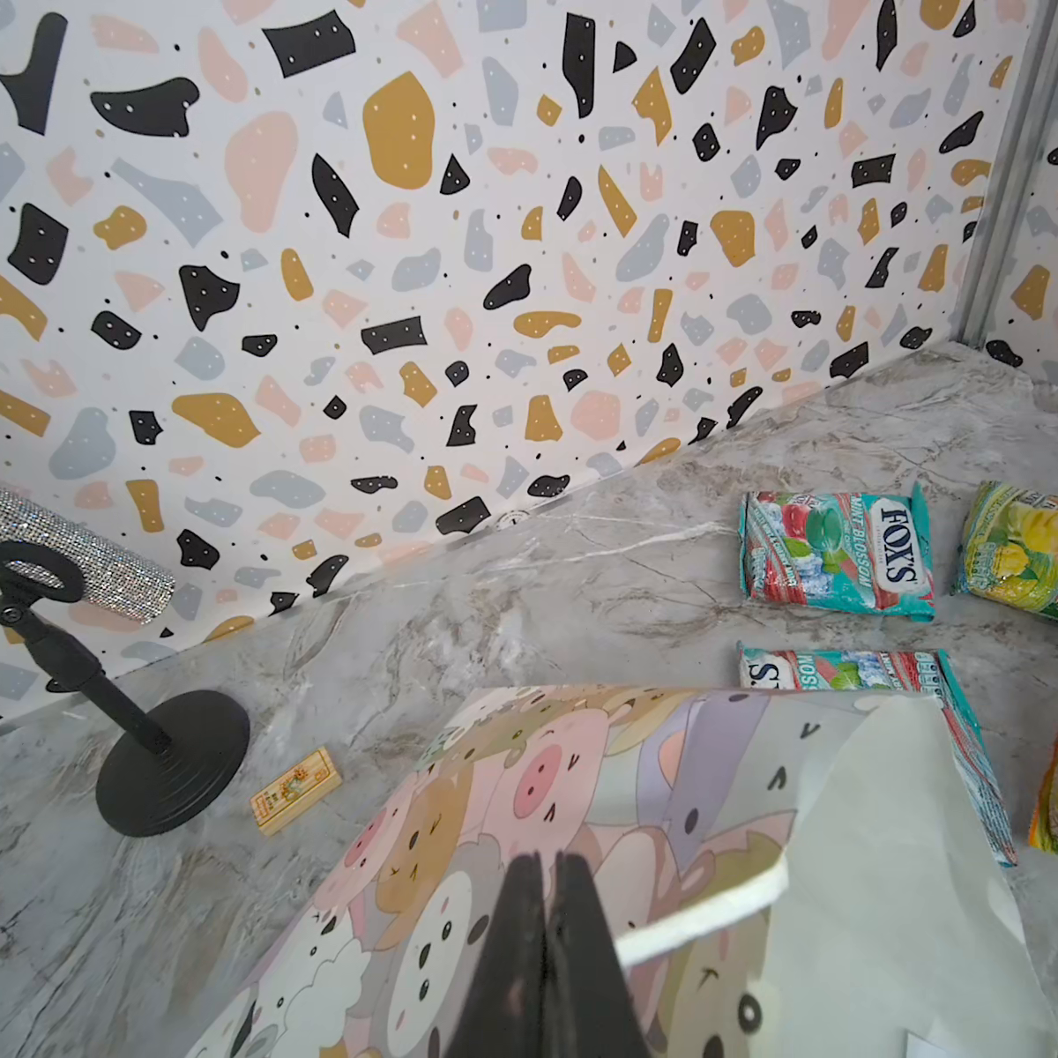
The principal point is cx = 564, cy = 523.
position of the teal packet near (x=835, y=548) wrt camera, x right, y up, z backward, units m?
=> (0.224, 0.008, -0.474)
